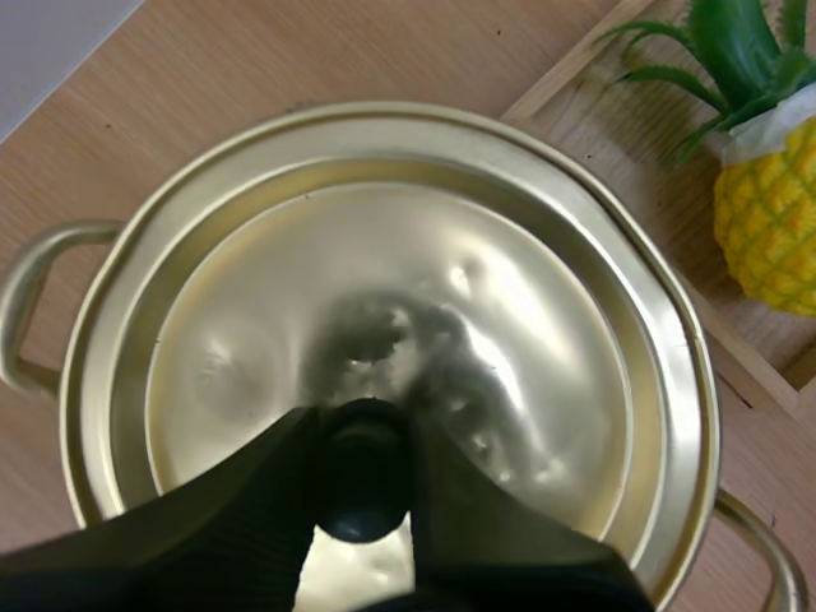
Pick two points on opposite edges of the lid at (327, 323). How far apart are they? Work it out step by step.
Real size ~ 16.3 cm
Edges: (91, 289), (711, 379)
Apparent size = sqrt((711 - 91)**2 + (379 - 289)**2) = 626 px
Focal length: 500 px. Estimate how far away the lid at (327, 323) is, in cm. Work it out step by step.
Distance = focal length * real size / apparent size = 500 * 16.3 / 626 = 13.0 cm
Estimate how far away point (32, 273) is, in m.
0.122
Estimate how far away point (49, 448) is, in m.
0.211
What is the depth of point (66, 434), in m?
0.131
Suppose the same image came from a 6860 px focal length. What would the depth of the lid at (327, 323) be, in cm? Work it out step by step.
Distance = focal length * real size / apparent size = 6860 * 16.3 / 626 = 178.6 cm
